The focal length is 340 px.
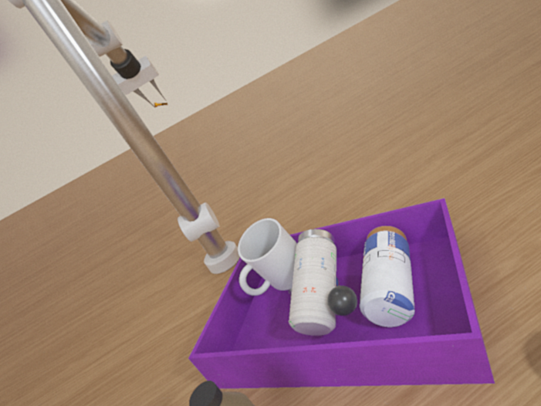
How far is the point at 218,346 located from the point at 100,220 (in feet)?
5.013

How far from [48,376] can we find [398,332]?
77.6cm

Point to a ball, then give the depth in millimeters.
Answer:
[342,300], 445 millimeters

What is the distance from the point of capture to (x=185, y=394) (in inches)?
21.71

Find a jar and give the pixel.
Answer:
[387,278]

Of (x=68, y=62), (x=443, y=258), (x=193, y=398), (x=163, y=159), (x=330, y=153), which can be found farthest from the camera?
(x=330, y=153)

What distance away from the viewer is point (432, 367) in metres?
0.373

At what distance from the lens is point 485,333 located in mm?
409

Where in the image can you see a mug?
(272, 262)

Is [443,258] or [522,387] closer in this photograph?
[522,387]

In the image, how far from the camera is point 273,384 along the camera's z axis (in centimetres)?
48.0

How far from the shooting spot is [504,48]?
122.0cm

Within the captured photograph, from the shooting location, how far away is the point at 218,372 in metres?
0.502

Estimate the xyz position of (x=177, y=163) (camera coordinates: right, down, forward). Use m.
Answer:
(-0.593, -0.253, 2.209)

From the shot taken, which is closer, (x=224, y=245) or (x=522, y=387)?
(x=522, y=387)

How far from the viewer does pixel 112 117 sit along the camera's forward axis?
639 millimetres

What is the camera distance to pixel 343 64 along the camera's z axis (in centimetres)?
248.7

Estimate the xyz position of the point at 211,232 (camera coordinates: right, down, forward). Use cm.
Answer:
(-13.5, 6.8, 79.1)

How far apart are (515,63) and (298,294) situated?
42.55 inches

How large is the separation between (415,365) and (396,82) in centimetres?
137.0
